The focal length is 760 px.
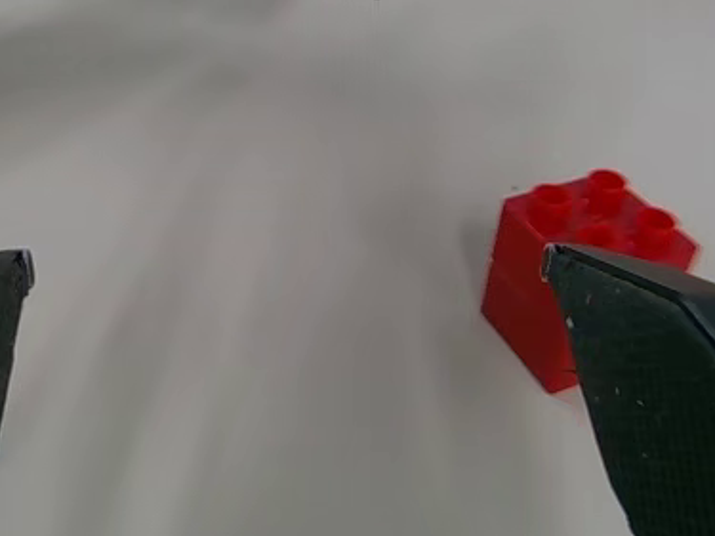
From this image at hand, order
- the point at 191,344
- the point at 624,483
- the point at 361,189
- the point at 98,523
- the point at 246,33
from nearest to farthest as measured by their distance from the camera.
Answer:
1. the point at 624,483
2. the point at 98,523
3. the point at 191,344
4. the point at 361,189
5. the point at 246,33

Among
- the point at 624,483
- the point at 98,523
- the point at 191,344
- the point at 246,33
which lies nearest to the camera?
the point at 624,483

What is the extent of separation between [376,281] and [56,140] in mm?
135

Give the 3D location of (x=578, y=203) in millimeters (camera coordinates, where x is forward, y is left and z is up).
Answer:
(187, -52, 16)

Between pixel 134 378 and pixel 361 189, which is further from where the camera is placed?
pixel 361 189

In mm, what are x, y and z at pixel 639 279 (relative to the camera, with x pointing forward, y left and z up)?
(88, -31, -1)

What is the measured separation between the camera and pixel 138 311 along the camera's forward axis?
0.667 ft

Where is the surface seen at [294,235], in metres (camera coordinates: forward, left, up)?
(0.229, 0.019, 0.010)

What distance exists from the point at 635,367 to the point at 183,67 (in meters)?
0.257

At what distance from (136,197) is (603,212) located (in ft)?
0.465

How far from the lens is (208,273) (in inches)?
8.48

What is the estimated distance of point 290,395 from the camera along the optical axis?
0.606 ft

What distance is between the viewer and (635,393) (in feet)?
0.286

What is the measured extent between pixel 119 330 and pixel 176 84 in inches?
5.23

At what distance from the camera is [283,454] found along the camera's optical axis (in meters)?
0.172

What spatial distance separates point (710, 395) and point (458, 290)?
0.139 meters

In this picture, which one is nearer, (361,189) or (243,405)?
(243,405)

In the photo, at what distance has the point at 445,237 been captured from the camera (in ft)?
0.754

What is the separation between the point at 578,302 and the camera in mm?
102

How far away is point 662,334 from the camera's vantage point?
0.082m

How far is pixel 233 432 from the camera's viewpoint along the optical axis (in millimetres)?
176

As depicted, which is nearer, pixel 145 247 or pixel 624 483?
pixel 624 483
